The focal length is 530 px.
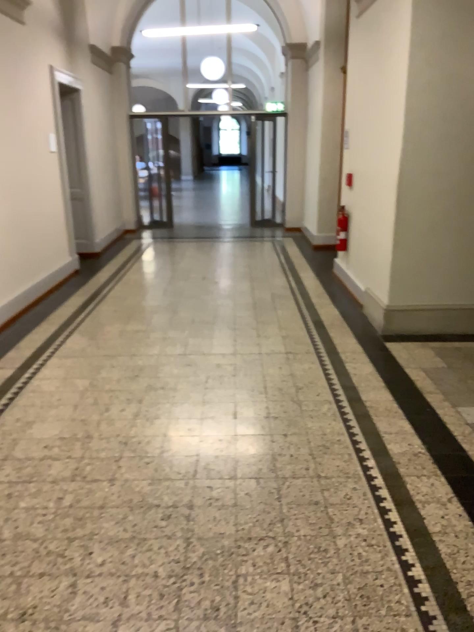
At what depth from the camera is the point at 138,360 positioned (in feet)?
13.1

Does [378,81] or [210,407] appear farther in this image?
[378,81]

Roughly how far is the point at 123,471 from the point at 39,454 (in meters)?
0.51

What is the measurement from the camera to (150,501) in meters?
2.42

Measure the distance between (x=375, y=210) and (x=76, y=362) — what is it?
2818 mm

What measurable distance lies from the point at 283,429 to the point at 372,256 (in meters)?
2.31

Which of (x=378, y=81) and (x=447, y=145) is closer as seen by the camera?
(x=447, y=145)

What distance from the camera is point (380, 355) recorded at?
407 cm

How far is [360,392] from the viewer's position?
3451mm

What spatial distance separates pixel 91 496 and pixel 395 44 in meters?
3.85

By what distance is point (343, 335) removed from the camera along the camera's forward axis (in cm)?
443

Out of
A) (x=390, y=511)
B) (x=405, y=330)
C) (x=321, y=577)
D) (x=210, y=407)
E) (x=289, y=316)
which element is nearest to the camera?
(x=321, y=577)

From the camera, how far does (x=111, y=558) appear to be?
209cm

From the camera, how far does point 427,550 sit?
6.91 feet

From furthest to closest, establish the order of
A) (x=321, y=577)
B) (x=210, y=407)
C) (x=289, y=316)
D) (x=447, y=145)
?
1. (x=289, y=316)
2. (x=447, y=145)
3. (x=210, y=407)
4. (x=321, y=577)

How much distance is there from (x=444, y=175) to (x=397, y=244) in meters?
0.64

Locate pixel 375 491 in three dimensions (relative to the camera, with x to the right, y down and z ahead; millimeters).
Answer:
(646, 845, 2465)

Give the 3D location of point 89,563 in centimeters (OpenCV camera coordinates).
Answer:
(-57, 99, 207)

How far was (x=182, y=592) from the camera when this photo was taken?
1.94 meters

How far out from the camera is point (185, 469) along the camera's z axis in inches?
105

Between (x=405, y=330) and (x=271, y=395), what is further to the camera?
(x=405, y=330)

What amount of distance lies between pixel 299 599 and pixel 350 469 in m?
0.85

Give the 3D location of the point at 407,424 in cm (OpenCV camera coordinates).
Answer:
(98, 66, 305)
